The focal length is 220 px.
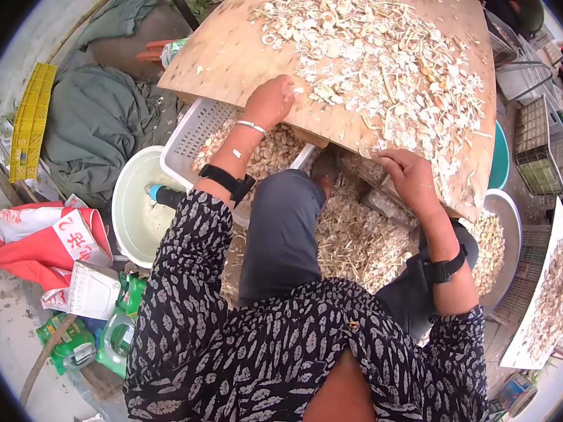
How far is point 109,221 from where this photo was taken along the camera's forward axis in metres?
0.81

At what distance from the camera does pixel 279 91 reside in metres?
0.32

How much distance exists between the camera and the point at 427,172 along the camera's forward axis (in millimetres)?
266

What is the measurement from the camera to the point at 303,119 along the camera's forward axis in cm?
39.5

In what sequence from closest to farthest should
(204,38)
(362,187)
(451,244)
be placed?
1. (451,244)
2. (204,38)
3. (362,187)

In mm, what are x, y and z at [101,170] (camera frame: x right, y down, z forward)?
(-797, -181, 696)

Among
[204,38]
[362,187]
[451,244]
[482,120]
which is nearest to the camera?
[451,244]

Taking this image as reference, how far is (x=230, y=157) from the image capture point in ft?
1.00

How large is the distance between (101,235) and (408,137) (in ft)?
3.63

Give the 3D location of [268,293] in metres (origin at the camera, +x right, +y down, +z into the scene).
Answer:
(-0.026, 0.161, 0.402)

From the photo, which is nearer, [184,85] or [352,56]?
[352,56]

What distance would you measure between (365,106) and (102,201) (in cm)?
109.8

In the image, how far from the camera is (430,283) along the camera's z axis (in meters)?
0.29

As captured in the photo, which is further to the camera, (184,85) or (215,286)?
(184,85)

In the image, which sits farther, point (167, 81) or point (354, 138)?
point (167, 81)

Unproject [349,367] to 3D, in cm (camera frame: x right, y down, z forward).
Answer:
(7.4, 17.4, 18.6)

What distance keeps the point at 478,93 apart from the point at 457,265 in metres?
0.48

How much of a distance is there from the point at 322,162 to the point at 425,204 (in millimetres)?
553

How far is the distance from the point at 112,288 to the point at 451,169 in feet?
3.66

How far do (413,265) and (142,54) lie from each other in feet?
3.36

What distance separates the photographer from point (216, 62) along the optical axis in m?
0.42

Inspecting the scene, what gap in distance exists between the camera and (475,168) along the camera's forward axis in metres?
0.34

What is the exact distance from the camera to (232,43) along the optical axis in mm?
421
